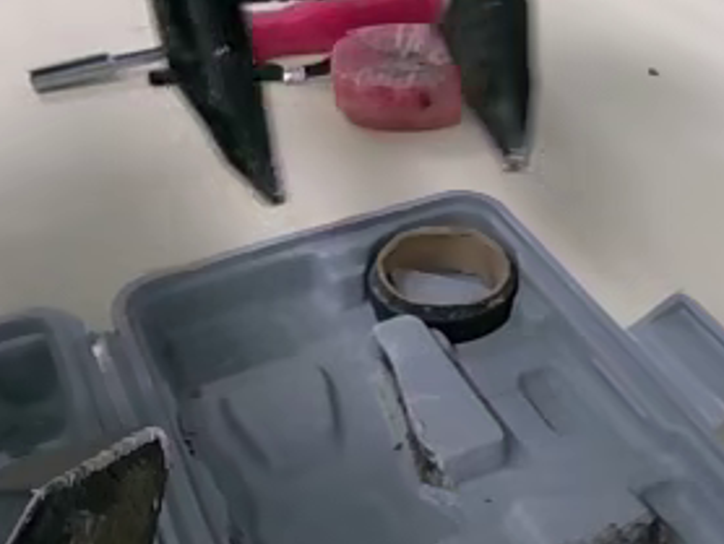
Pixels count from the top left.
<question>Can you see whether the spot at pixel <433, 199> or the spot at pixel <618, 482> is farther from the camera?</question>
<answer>the spot at pixel <433, 199></answer>
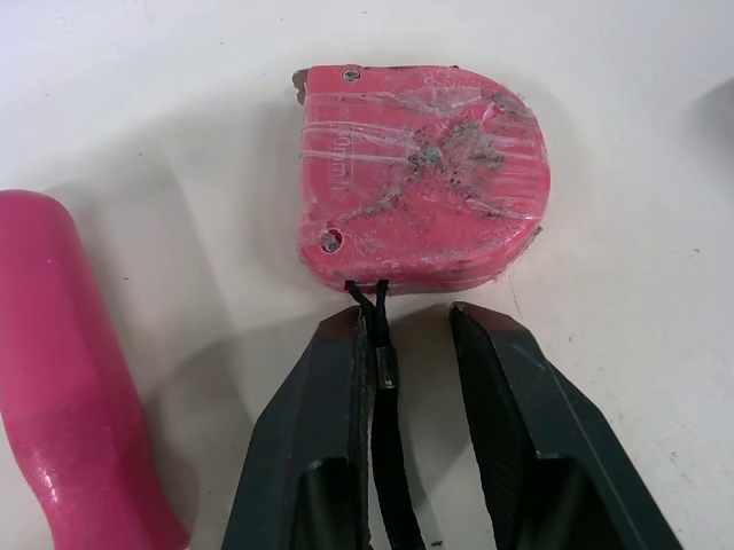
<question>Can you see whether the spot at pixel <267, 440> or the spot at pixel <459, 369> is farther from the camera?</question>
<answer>the spot at pixel <459, 369></answer>
